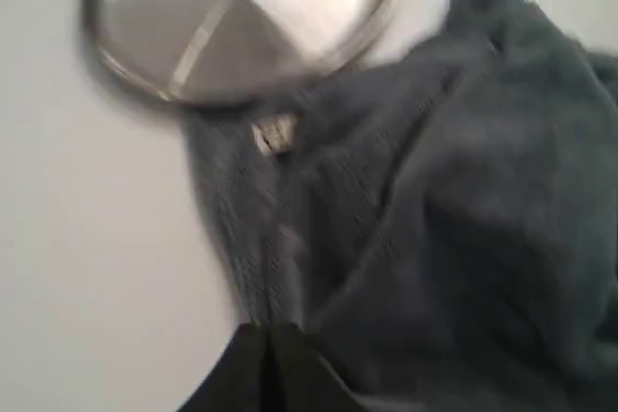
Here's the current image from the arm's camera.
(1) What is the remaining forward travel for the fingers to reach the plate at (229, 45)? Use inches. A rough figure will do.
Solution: Close to 14 in.
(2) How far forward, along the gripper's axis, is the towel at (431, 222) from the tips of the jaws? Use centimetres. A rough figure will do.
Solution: It's 18 cm.
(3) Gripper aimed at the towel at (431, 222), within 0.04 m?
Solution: No.
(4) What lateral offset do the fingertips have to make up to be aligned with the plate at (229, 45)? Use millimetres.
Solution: Just about 27 mm left.
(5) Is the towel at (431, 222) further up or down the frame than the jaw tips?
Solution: The towel at (431, 222) is further up in the frame.
